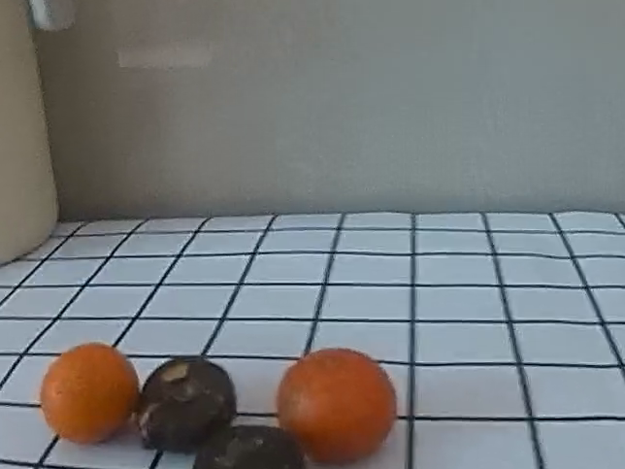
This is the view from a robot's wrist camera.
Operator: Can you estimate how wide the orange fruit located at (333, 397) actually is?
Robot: Roughly 4.2 cm
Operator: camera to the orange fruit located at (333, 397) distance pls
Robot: Roughly 24.6 cm
